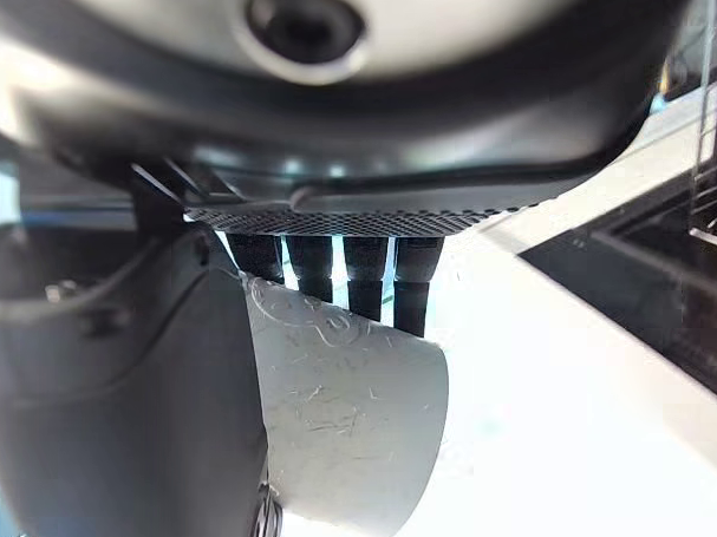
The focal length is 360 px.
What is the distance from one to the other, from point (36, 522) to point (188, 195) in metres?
0.056

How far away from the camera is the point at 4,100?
0.047 meters

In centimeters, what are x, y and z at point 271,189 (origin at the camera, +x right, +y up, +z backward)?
(-1.5, 1.4, -6.3)

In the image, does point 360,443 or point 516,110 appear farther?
point 360,443

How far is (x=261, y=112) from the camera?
0.051m

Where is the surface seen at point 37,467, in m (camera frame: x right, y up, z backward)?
(-0.046, -0.029, -0.049)

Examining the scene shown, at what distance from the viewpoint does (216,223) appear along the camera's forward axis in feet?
0.247

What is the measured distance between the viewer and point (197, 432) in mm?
62

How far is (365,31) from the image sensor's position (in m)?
0.044

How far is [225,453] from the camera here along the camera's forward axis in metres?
0.068

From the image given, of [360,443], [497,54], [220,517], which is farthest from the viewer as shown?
[360,443]

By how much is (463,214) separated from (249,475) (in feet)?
0.241

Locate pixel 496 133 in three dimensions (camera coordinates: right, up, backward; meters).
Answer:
(0.021, 0.021, -0.056)

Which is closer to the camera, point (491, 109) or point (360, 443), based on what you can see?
point (491, 109)

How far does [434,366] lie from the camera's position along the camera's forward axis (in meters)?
0.109

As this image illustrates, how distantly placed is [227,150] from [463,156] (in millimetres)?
38

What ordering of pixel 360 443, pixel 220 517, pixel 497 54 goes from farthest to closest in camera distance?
1. pixel 360 443
2. pixel 220 517
3. pixel 497 54

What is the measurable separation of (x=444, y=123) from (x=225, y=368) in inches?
2.31

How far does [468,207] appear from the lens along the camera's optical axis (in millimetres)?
72

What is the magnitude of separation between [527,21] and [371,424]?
0.092m

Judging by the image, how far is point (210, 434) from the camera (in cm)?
6.5

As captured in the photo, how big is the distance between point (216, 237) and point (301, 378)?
47mm
